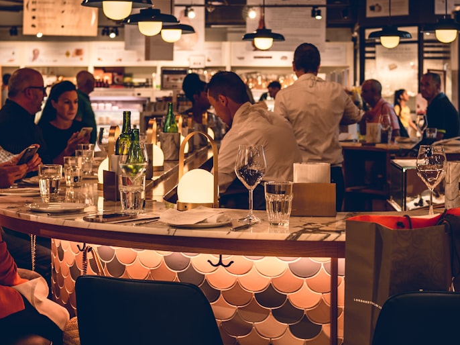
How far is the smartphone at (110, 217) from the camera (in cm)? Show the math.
Edges: (83, 217), (138, 217)
True span parallel to the image plane ≈ 22.6 cm
Span in the image = 138 − 83 = 55 px
Focal length ≈ 700 px
Distance = focal length × true span / span in the image = 700 × 22.6 / 55 = 287.6 cm
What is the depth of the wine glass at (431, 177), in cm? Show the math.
Edges: (431, 145), (431, 215)
True span parallel to the image plane ≈ 29.2 cm
Span in the image = 215 − 145 = 70 px
Distance = focal length × true span / span in the image = 700 × 29.2 / 70 = 292.0 cm
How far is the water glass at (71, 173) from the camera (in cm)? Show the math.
Edges: (72, 156), (72, 187)
True span parallel to the image plane ≈ 15.4 cm
Span in the image = 187 − 156 = 31 px
Distance = focal length × true span / span in the image = 700 × 15.4 / 31 = 347.7 cm
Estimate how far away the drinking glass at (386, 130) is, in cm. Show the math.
Edges: (385, 115), (387, 143)
True span parallel to the image plane ≈ 31.0 cm
Span in the image = √((387 − 385)² + (143 − 115)²) = 28 px
Distance = focal length × true span / span in the image = 700 × 31.0 / 28 = 775.0 cm
